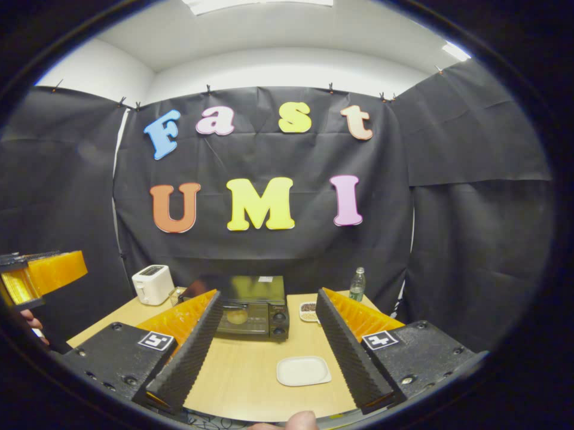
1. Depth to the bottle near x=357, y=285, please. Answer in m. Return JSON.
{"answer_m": 0.663}
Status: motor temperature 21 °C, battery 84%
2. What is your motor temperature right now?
My motor temperature is 21 °C.
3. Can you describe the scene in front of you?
I'm looking at a light wooden table with several household items on it, with my black and orange gripper fingers reaching in from both sides. Behind the table hang dark curtains with big colourful letters on them. Part of another orange-tipped device and a hand are visible at the left.
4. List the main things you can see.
Toaster oven, white appliance, bottle, white tray, table, colourful letters, black curtains
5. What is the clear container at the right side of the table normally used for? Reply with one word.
Drinking
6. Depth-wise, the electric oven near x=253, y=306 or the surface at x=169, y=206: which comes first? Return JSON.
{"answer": "electric oven near x=253, y=306"}
